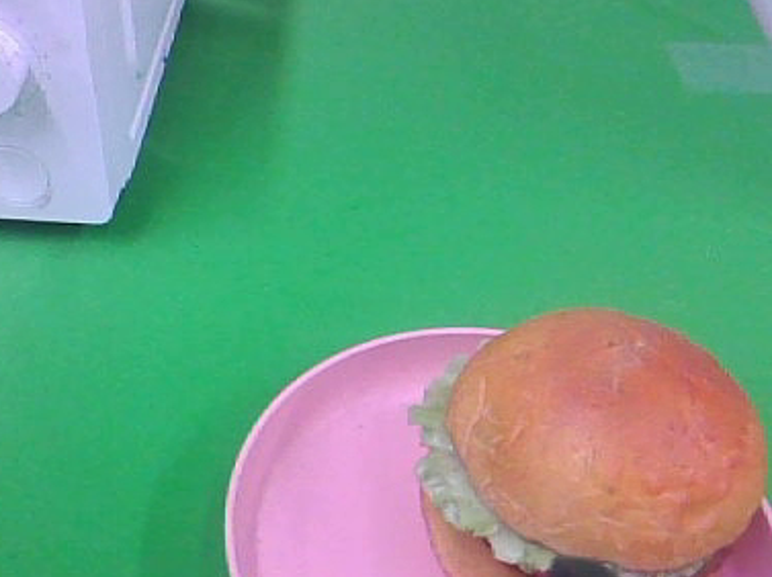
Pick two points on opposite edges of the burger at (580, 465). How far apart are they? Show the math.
True size ≈ 11.3 cm
Opposite edges: (421, 490), (765, 437)
Size in the image = √((765 - 421)² + (490 - 437)²) = 348 px
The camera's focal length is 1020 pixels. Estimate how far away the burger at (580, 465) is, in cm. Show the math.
Depth = focal length · true size / size in the image = 1020 · 11.3 / 348 = 33.1 cm
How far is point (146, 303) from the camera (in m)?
0.51
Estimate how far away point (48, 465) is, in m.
0.44
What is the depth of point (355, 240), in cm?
53.8
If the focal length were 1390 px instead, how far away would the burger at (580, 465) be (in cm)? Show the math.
Depth = focal length · true size / size in the image = 1390 · 11.3 / 348 = 45.1 cm
